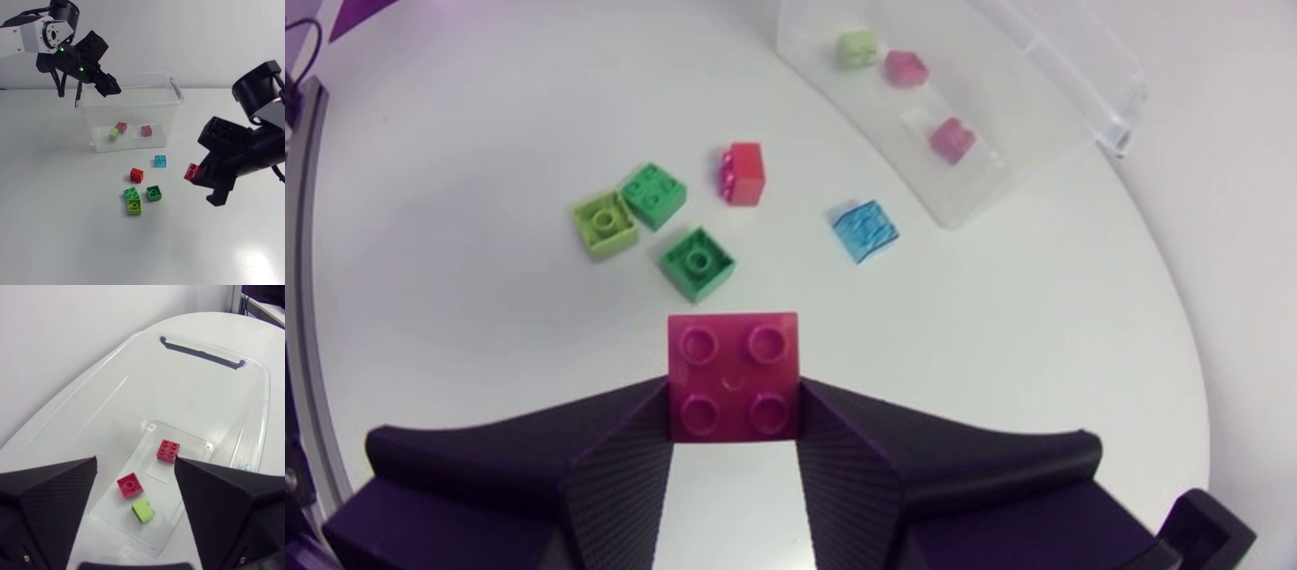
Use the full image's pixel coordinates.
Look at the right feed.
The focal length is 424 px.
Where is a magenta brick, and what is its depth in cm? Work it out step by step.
Location: (734, 366)
Edges: (668, 380), (798, 375)
Span in pixels = √((798 - 668)² + (380 - 375)²) = 130 px
Real span ≈ 3.1 cm
Distance from the camera = focal length × real span / span in pixels = 424 × 3.1 / 130 = 10.1 cm
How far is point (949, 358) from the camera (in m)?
0.266
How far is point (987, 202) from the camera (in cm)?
25.3
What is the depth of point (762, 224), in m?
0.282
